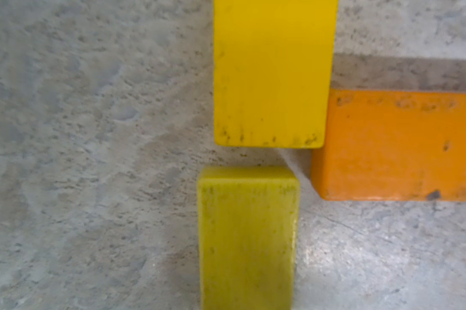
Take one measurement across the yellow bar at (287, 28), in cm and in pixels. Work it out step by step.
True size: about 2.8 cm
Edges: (213, 28), (334, 28)
Apparent size = 334 - 213 = 121 px
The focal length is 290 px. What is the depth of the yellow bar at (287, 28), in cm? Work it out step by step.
Distance = focal length * true size / apparent size = 290 * 2.8 / 121 = 6.7 cm
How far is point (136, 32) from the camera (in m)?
0.077
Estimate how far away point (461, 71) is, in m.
0.083
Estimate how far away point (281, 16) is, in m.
0.065
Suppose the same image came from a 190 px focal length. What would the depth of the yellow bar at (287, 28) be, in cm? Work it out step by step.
Distance = focal length * true size / apparent size = 190 * 2.8 / 121 = 4.4 cm
